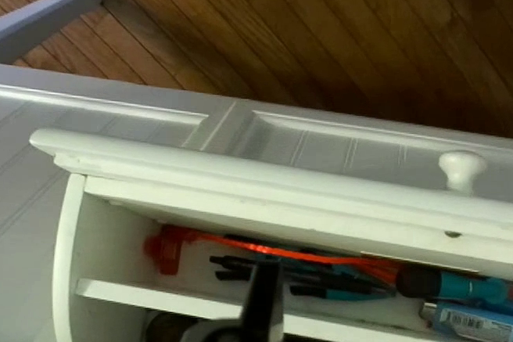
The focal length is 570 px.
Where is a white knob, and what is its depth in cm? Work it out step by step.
Location: (462, 169)
Edges: (454, 192), (466, 151)
Size in the image = sqrt((466 - 454)**2 + (192 - 151)**2) = 43 px
Real size ~ 2.5 cm
Distance from the camera = focal length * real size / size in the image = 570 * 2.5 / 43 = 33.1 cm
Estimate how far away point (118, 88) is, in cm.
70.9
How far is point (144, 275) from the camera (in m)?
0.444
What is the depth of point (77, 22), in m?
1.196
